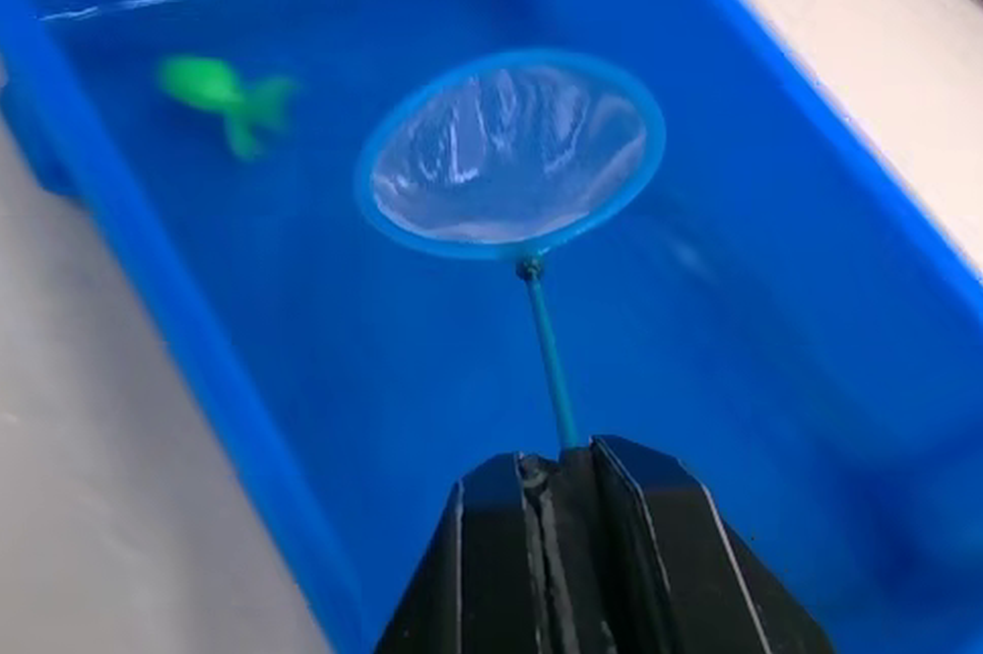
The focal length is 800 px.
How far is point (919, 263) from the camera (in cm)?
23.4
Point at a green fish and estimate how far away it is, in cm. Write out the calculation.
Pixel: (200, 82)
Edge pixels: (167, 94), (288, 123)
Size in pixels = sqrt((288 - 167)**2 + (123 - 94)**2) = 124 px
Actual size ~ 3.4 cm
Distance from the camera = focal length * actual size / size in pixels = 800 * 3.4 / 124 = 21.9 cm
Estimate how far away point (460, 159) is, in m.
0.196
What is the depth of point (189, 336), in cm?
16.7
